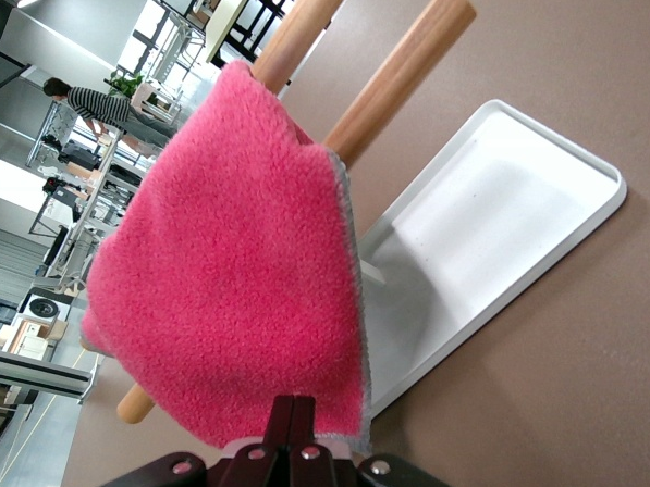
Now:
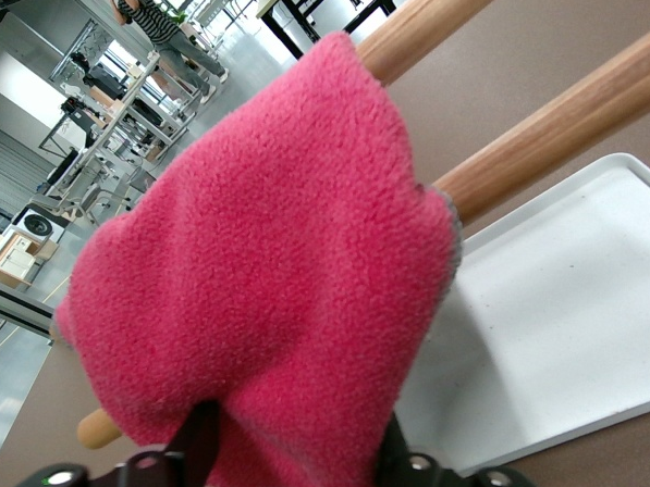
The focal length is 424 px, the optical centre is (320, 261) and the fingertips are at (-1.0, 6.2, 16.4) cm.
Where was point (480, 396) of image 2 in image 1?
[427, 312]
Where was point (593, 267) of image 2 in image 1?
[488, 192]
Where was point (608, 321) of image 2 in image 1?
[502, 227]
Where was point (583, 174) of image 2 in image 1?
[471, 123]
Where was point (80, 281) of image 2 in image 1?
[92, 285]
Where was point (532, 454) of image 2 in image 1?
[467, 339]
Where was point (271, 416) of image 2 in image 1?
[264, 341]
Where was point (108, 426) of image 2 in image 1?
[141, 397]
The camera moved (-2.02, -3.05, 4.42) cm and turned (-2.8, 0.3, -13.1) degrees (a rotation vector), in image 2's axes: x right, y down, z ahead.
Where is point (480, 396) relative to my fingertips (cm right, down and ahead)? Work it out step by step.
Same point in image 1: (427, 312)
Lens distortion: small
Corrected for the turn = (427, 312) rotated by (2.8, -0.3, 13.1) degrees = (412, 314)
Shift in y = 314 - 396 = -82 px
Pixels from centre = 314 - 261 = 53 px
Depth = (focal length · move down - pixels from centre · move ahead) / shift = (424 · (-3.05) - 53 · 4.42) / (-82) = (-1293.2 - 234.26) / (-82) = -1527.46 / (-82) = 18.6 cm
Right of the camera ≈ 7.1 cm
Down from the camera ≈ 6.0 cm
From the fingertips = (right, down, depth) - fingertips = (7.1, 6.0, 18.6) - (-1.0, 6.2, 16.4) = (8.1, -0.2, 2.2) cm
If I closed now, would that point be between the fingertips? no
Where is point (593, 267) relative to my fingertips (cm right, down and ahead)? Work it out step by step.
Same point in image 1: (488, 192)
Lens distortion: small
Corrected for the turn = (488, 192) rotated by (2.8, -0.3, 13.1) degrees = (500, 211)
Shift in x = 500 - 593 = -93 px
Pixels from centre = 500 - 320 = 180 px
Depth = (focal length · move right - pixels from centre · move ahead) / shift = (424 · (-2.02) - 180 · 4.42) / (-93) = (-856.48 - 795.6) / (-93) = -1652.08 / (-93) = 17.8 cm
Right of the camera ≈ 11.7 cm
Down from the camera ≈ 0.3 cm
From the fingertips = (right, down, depth) - fingertips = (11.7, 0.3, 17.8) - (-1.0, 6.2, 16.4) = (12.7, -5.9, 1.4) cm
If I closed now, would that point be between the fingertips? no
